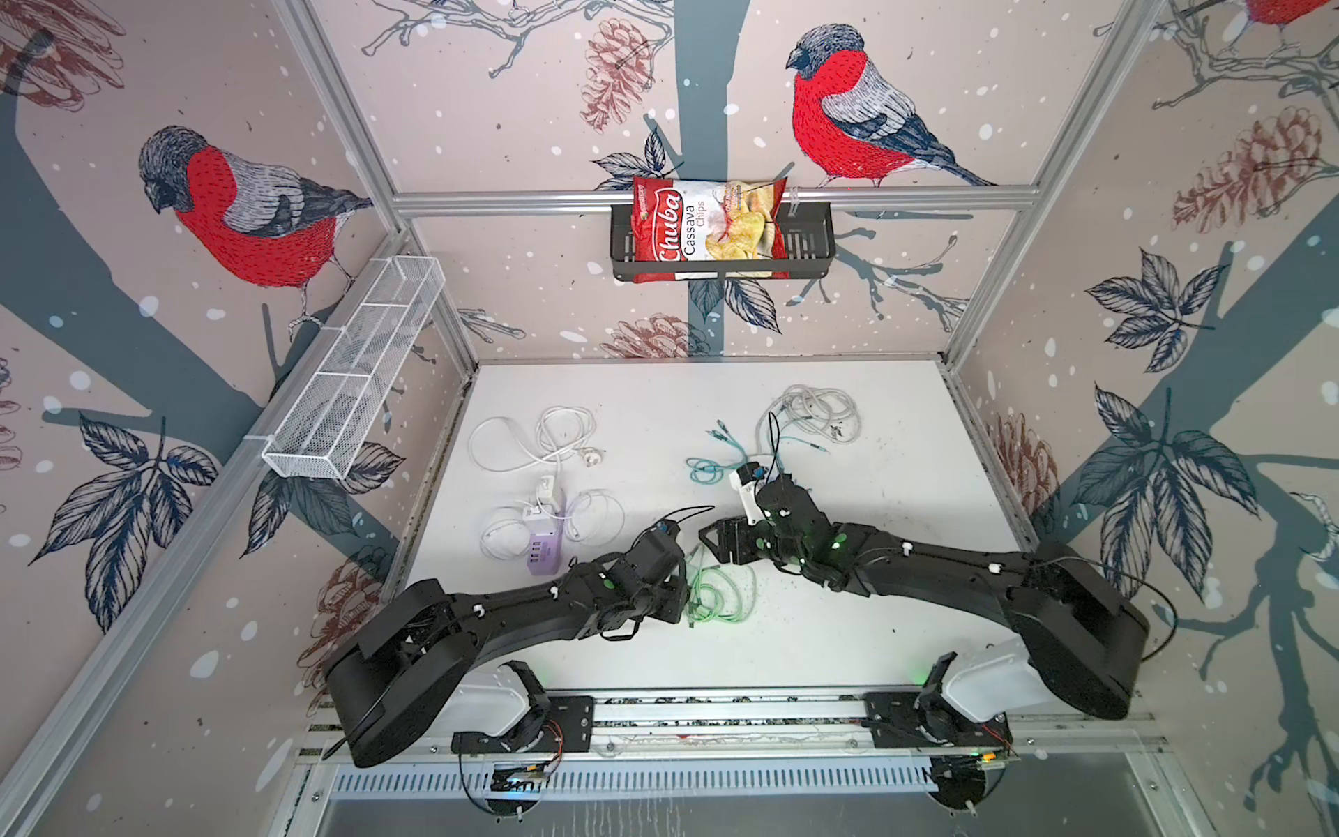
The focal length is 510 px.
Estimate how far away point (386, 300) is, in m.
0.903
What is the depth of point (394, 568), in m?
0.957
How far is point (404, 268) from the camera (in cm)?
94.8
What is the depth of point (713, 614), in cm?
82.6
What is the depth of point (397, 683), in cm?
42.2
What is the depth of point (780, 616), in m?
0.850
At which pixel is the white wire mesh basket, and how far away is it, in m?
(325, 423), 0.727 m
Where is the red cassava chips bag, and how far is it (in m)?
(673, 219), 0.908 m
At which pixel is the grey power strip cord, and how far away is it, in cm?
(830, 413), 113.2 cm
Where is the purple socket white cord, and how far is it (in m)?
(565, 433), 1.103 m
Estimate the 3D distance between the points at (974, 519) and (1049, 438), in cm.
20.9
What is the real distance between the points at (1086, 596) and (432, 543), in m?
0.975
